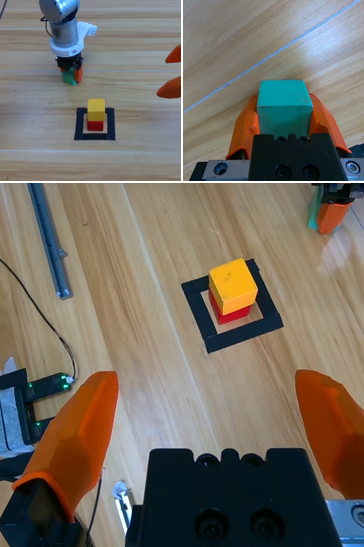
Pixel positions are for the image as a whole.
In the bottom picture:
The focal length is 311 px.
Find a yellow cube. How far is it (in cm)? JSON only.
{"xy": [233, 285], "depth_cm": 32.2}
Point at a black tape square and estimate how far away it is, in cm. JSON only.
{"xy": [200, 312], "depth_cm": 40.2}
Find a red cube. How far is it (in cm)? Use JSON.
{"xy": [230, 312], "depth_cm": 35.5}
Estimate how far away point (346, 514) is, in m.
0.072
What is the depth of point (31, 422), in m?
0.376
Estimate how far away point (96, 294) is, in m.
0.415
